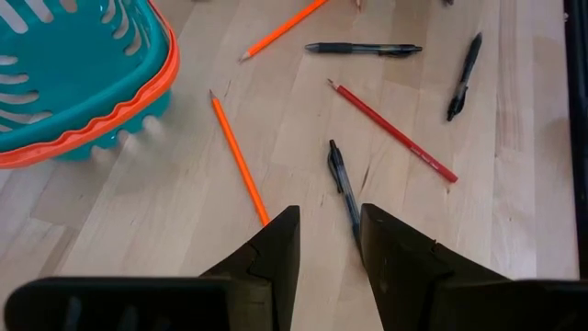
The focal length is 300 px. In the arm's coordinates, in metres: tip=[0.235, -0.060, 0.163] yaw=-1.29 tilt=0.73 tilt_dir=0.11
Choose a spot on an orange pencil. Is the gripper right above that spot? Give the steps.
Orange pencil: at (260, 208)
Spot straight below the gripper: (280, 258)
Error right in the image: about -0.020 m
Error up in the image: about 0.045 m
Image right, in the arm's axes = (cos(yaw), sin(yaw)) = (cos(-1.29), sin(-1.29)) = (0.277, -0.961)
Image up, in the arm's axes = (-sin(yaw), cos(yaw)) = (0.961, 0.277)
Move = error right * image right + error up * image up = -0.020 * (0.277, -0.961) + 0.045 * (0.961, 0.277) = (0.038, 0.032) m
New position = tip + move = (0.235, -0.060) + (0.038, 0.032) = (0.273, -0.028) m
Length of the move = sqrt(0.038^2 + 0.032^2) = 0.050 m
Lined up (within 0.02 m)? 0.050 >= 0.02, so no
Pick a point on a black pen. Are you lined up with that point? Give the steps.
Black pen: at (457, 101)
Spot straight below the gripper: (280, 258)
Error right in the image: about 0.197 m
Error up in the image: about 0.171 m
Image right, in the arm's axes = (cos(yaw), sin(yaw)) = (cos(-1.29), sin(-1.29)) = (0.277, -0.961)
Image up, in the arm's axes = (-sin(yaw), cos(yaw)) = (0.961, 0.277)
Move = error right * image right + error up * image up = 0.197 * (0.277, -0.961) + 0.171 * (0.961, 0.277) = (0.219, -0.142) m
New position = tip + move = (0.235, -0.060) + (0.219, -0.142) = (0.454, -0.202) m
Length of the move = sqrt(0.219^2 + (-0.142)^2) = 0.261 m
Lined up (within 0.02 m)? 0.261 >= 0.02, so no
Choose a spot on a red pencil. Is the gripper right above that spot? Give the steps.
Red pencil: at (425, 156)
Spot straight below the gripper: (280, 258)
Error right in the image: about 0.151 m
Error up in the image: about 0.103 m
Image right, in the arm's axes = (cos(yaw), sin(yaw)) = (cos(-1.29), sin(-1.29)) = (0.277, -0.961)
Image up, in the arm's axes = (-sin(yaw), cos(yaw)) = (0.961, 0.277)
Move = error right * image right + error up * image up = 0.151 * (0.277, -0.961) + 0.103 * (0.961, 0.277) = (0.141, -0.117) m
New position = tip + move = (0.235, -0.060) + (0.141, -0.117) = (0.376, -0.177) m
Length of the move = sqrt(0.141^2 + (-0.117)^2) = 0.183 m
Lined up (within 0.02 m)? 0.183 >= 0.02, so no
